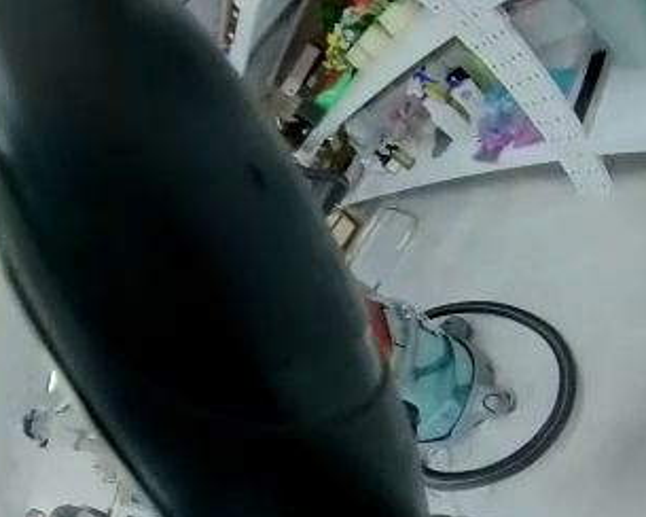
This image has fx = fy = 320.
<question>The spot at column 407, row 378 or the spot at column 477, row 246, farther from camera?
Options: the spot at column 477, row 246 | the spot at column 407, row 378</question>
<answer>the spot at column 477, row 246</answer>
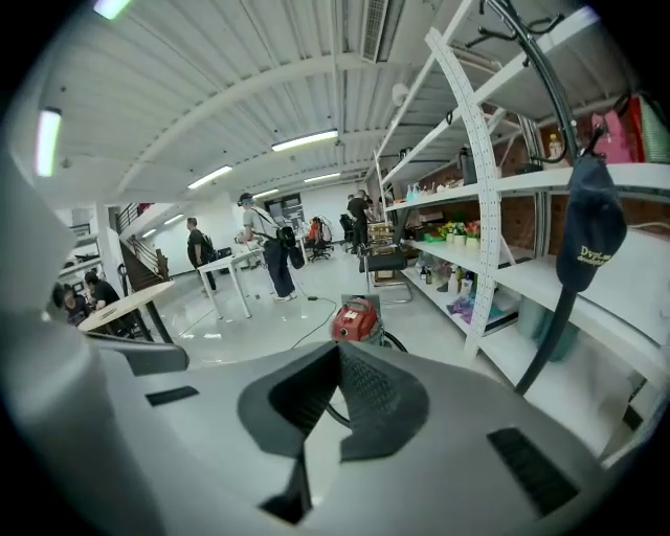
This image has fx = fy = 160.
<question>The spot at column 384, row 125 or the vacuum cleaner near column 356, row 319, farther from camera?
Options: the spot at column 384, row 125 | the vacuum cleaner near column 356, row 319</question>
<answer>the spot at column 384, row 125</answer>
